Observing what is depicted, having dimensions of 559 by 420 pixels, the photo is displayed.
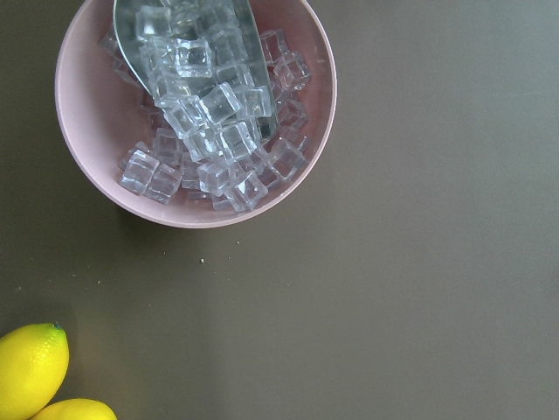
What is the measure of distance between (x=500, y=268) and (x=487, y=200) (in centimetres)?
6.5

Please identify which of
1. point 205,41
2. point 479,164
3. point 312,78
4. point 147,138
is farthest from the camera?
point 479,164

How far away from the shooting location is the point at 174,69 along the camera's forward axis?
0.294 m

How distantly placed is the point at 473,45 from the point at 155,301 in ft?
1.274

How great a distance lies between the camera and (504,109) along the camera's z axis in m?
0.387

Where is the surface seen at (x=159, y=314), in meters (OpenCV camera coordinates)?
(-0.114, 0.099, 0.379)

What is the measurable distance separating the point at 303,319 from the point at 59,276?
23.2 centimetres

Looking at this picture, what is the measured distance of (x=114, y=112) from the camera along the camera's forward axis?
0.339 metres

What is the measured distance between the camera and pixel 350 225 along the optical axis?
383 millimetres

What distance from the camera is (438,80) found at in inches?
15.18

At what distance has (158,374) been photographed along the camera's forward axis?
1.241ft

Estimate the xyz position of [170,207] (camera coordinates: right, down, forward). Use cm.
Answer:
(-8.7, -0.1, 32.0)

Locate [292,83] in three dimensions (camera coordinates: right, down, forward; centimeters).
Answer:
(0.9, -10.2, 33.1)

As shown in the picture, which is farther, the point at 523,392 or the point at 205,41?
the point at 523,392

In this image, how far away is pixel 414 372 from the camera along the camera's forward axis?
1.255 feet

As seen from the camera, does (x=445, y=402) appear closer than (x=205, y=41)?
No

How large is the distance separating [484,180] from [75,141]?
1.165 ft

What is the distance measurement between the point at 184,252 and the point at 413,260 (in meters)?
0.216

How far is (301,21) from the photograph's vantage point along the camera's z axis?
0.300 meters

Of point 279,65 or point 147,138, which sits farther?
point 147,138

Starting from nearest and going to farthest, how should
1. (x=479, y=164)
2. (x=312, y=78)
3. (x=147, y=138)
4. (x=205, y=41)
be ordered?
(x=205, y=41) → (x=312, y=78) → (x=147, y=138) → (x=479, y=164)

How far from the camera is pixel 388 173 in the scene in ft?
1.259

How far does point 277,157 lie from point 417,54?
18.8 centimetres
